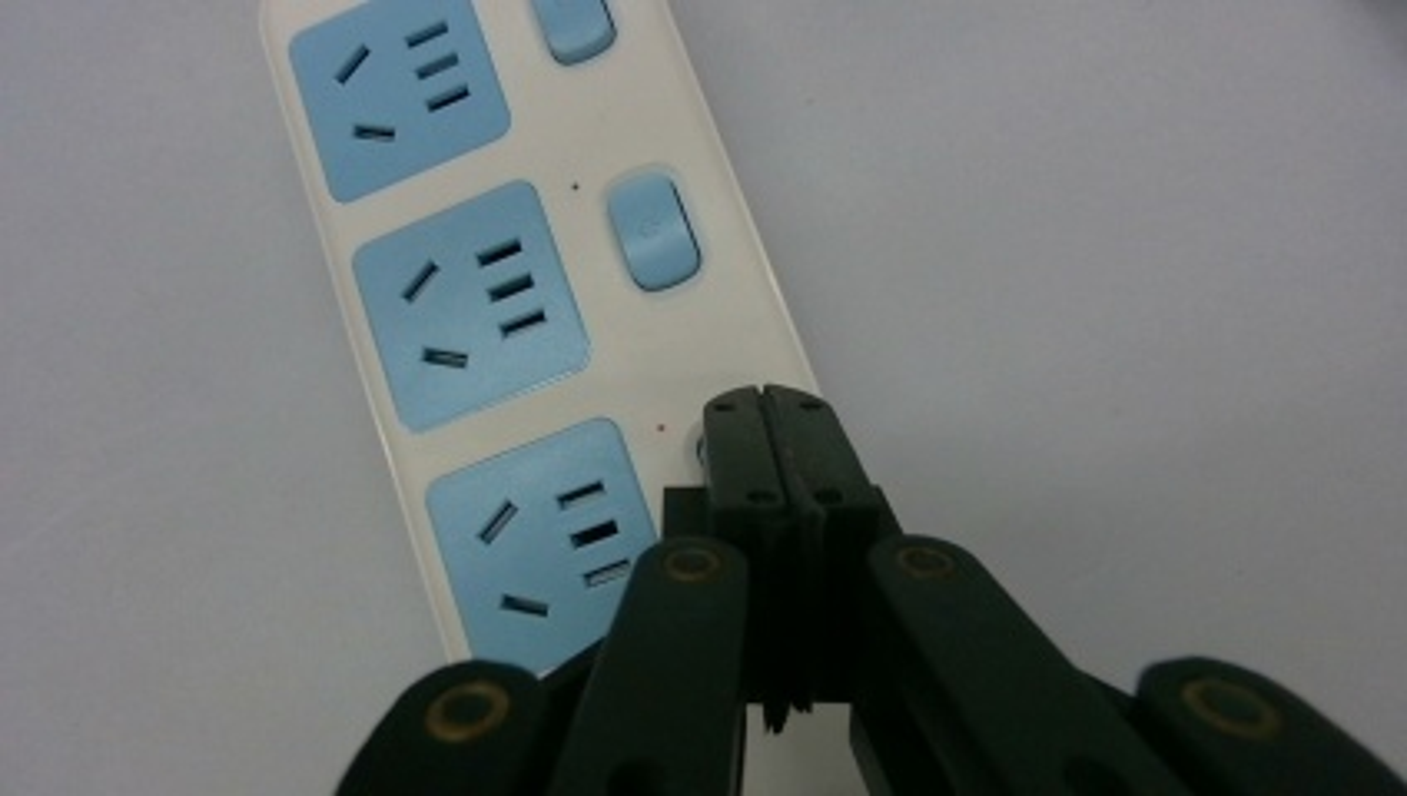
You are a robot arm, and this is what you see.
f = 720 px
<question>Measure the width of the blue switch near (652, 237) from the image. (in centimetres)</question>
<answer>1.2 cm</answer>
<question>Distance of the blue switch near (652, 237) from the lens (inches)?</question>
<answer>4.5 in</answer>
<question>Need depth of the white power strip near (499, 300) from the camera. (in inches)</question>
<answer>4.7 in</answer>
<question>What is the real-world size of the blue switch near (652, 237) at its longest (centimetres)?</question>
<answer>1.9 cm</answer>
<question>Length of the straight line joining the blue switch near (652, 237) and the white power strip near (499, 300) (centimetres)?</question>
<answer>2.8 cm</answer>
